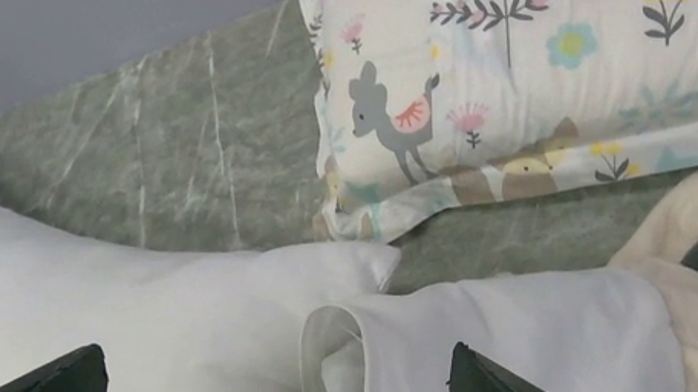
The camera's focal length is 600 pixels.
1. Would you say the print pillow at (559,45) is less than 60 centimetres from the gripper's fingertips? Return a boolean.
True
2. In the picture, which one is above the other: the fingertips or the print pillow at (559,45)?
The print pillow at (559,45)
